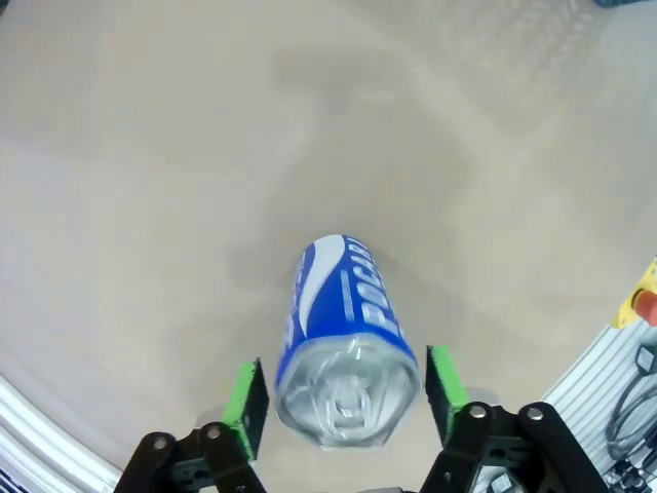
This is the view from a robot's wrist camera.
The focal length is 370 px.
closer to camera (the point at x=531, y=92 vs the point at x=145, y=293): The point at x=531, y=92
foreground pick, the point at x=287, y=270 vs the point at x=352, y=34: The point at x=352, y=34
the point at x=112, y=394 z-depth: 279 mm
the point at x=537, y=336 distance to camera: 271 mm
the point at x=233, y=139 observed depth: 216 mm
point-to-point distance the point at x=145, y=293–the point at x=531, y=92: 308 mm
